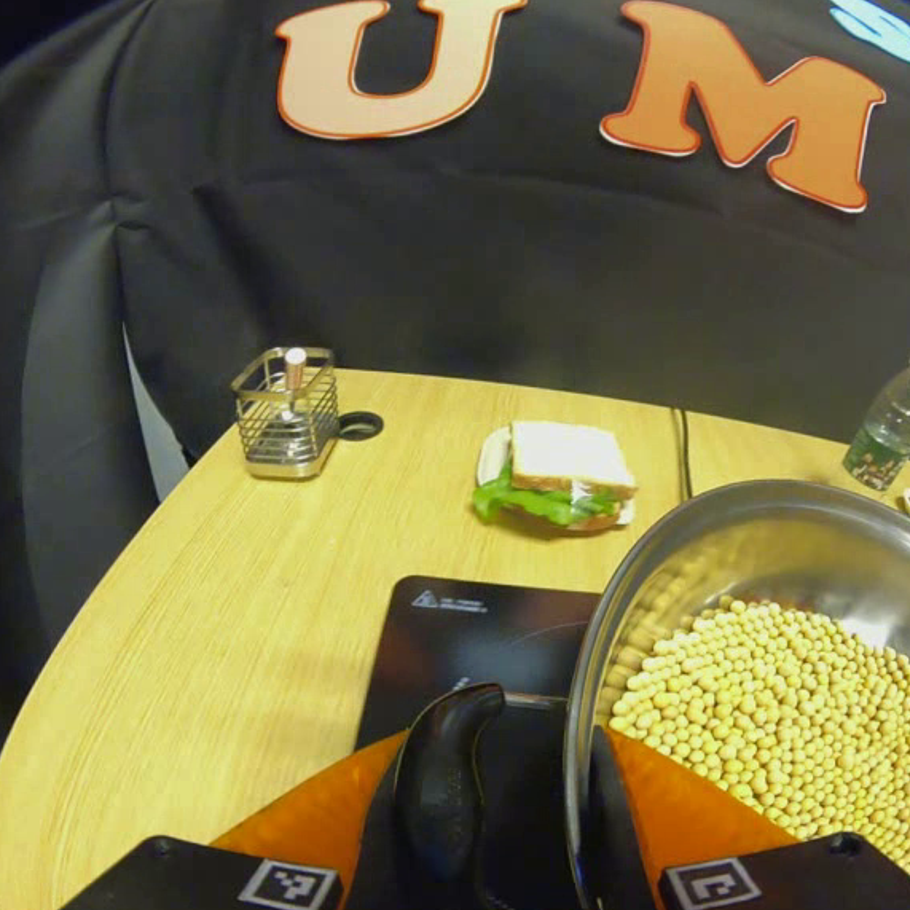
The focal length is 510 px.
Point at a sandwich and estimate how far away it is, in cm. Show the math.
Location: (552, 462)
Edge pixels: (479, 467), (636, 485)
Size in the image = √((636 − 479)² + (485 − 467)²) = 158 px
Physical size ≈ 14.7 cm
Distance = focal length × physical size / size in the image = 510 × 14.7 / 158 = 47.4 cm
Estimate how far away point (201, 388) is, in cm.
69.9
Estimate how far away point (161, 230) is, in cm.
49.7
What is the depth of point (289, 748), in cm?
25.4
